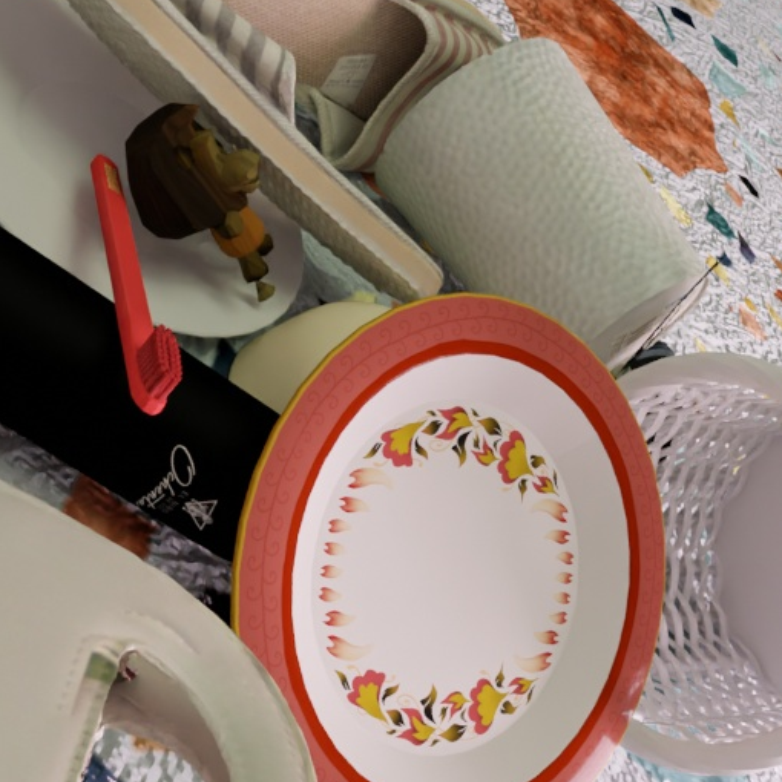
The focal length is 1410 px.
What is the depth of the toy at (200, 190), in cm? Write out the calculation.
Endpoints: (129, 136), (274, 246)
True span ≈ 8.2 cm
Span in the image = √((274 - 129)² + (246 - 136)²) = 182 px
Depth = focal length · true span / span in the image = 1410 · 8.2 / 182 = 63.5 cm
